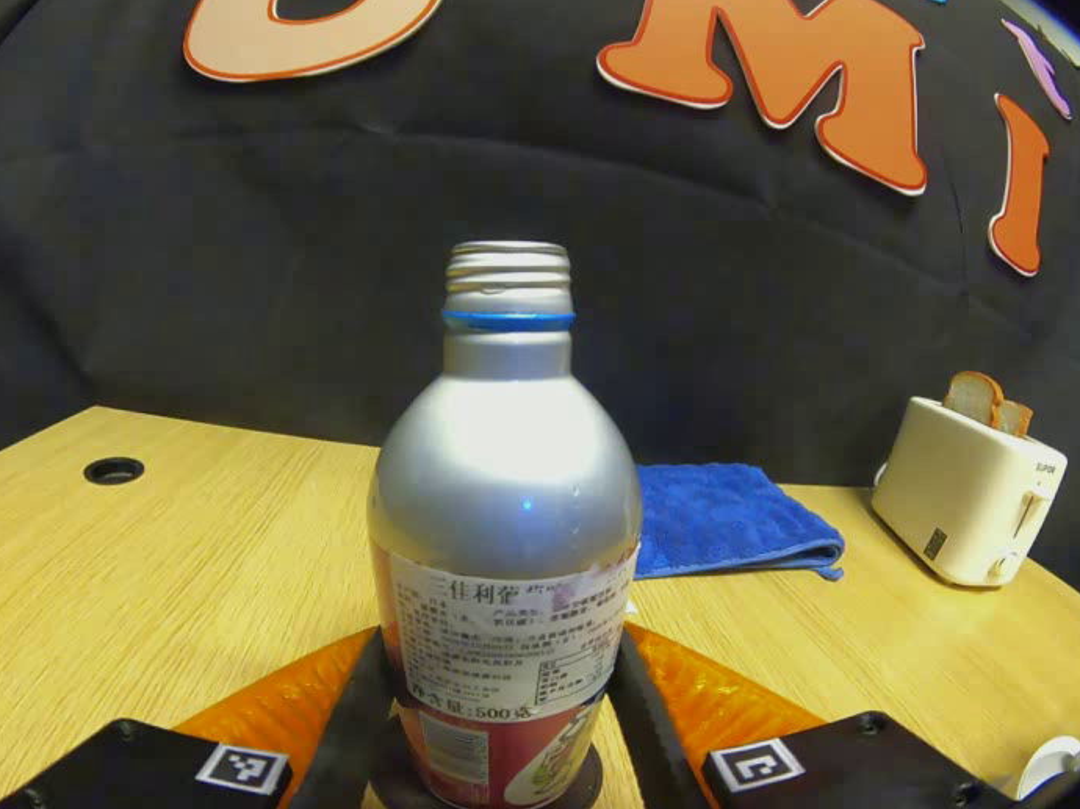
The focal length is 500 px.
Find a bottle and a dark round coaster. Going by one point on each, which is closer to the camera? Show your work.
Bottle: at (503, 492), depth ≈ 8.5 cm
Dark round coaster: at (399, 778), depth ≈ 13.3 cm
Compare the depths: 8.5 < 13.3
Answer: bottle
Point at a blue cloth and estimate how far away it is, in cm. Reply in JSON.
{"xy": [725, 523], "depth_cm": 34.6}
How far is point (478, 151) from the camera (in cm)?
33.6
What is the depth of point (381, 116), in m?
0.317
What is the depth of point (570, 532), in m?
0.086
